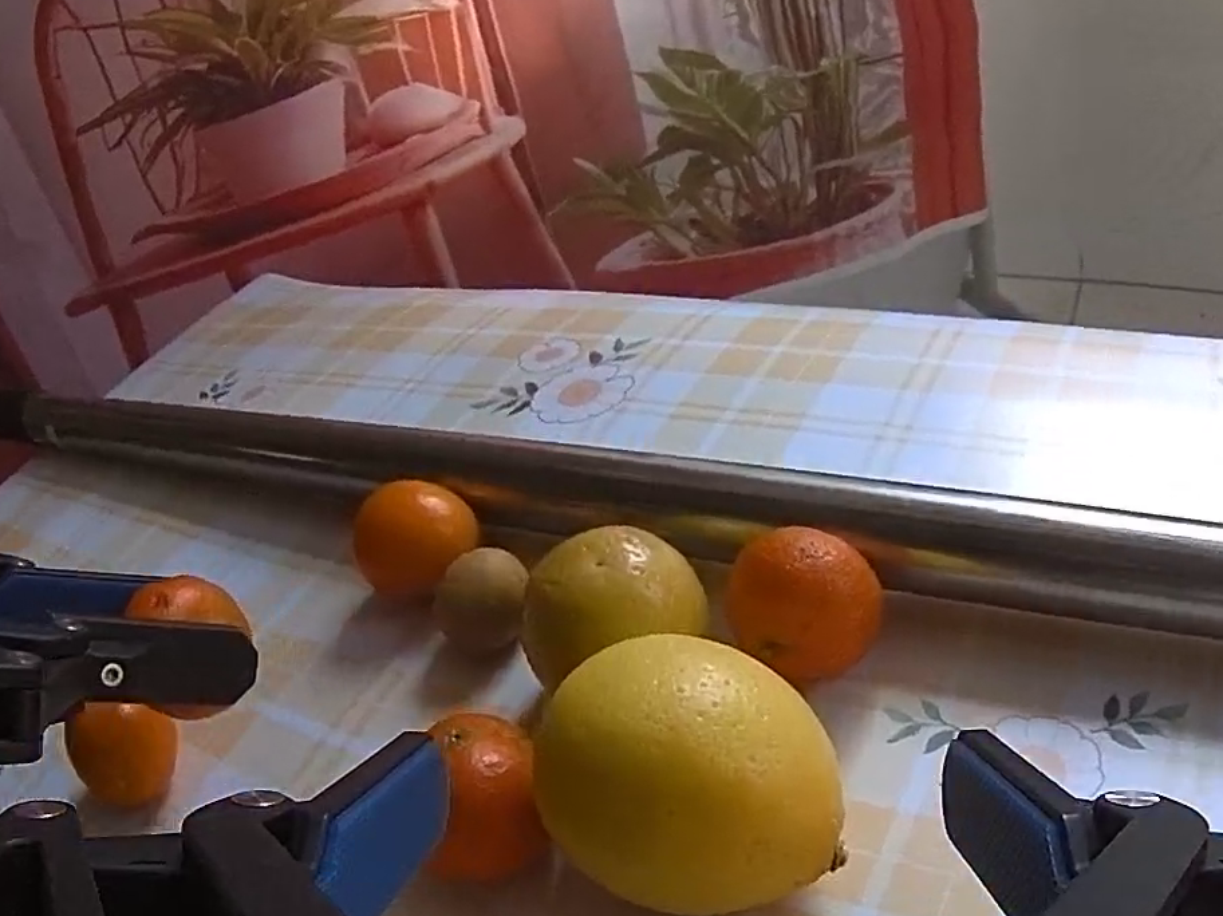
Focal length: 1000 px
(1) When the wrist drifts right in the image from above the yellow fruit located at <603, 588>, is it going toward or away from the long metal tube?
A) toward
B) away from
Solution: A) toward
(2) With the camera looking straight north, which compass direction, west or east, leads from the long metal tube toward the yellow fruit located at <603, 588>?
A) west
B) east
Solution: A) west
